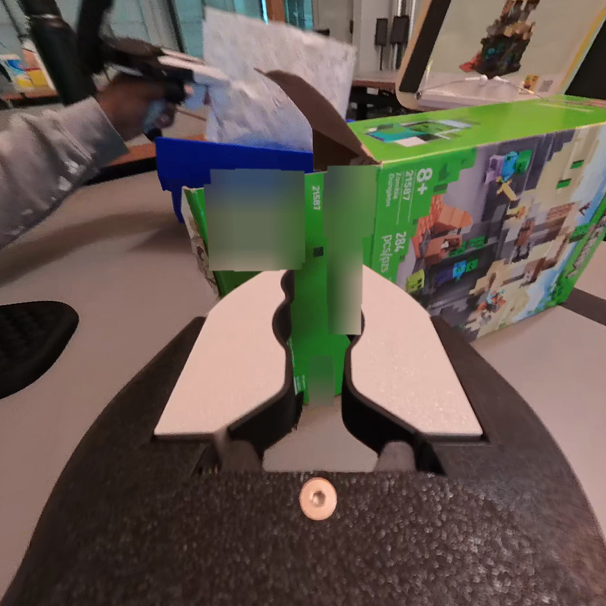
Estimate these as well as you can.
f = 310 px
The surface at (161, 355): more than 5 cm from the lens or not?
yes
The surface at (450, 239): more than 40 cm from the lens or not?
no
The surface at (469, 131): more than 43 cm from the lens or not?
no
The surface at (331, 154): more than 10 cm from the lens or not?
yes
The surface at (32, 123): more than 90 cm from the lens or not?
no
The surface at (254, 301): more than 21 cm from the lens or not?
no
